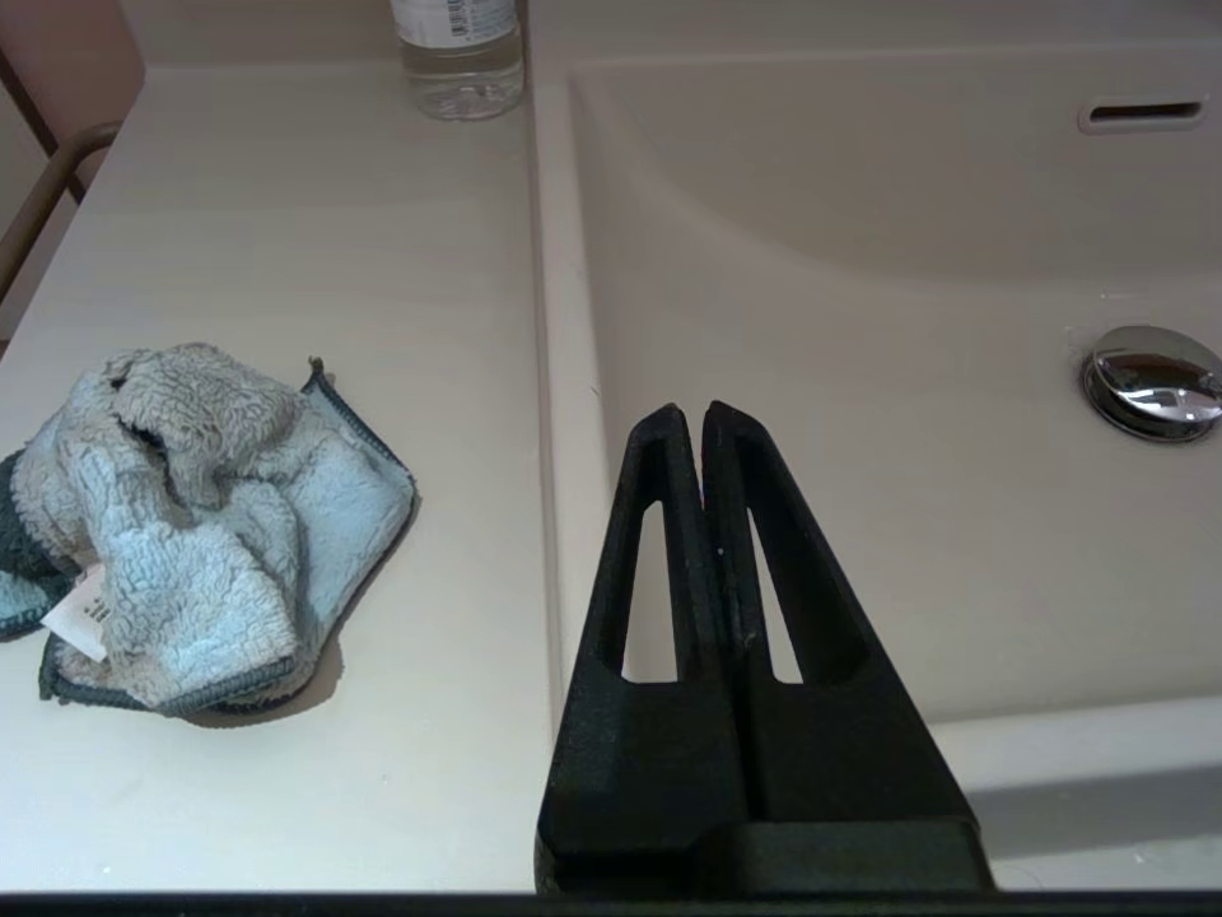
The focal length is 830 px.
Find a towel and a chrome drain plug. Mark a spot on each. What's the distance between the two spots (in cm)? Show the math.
Towel: pixel (204, 482), depth: about 26.0 cm
Chrome drain plug: pixel (1160, 386), depth: about 38.5 cm
Offset in the image plane: about 38.6 cm
Depth offset = 38.5 - 26.0 = 12.5 cm
Distance = sqrt(offset in the image plane^2 + depth offset^2) = sqrt(38.6^2 + 12.5^2) = 40.6 cm
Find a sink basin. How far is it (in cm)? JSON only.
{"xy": [859, 220], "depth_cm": 44.5}
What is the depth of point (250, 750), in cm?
24.2
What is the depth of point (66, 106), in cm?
51.9
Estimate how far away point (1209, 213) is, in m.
0.44
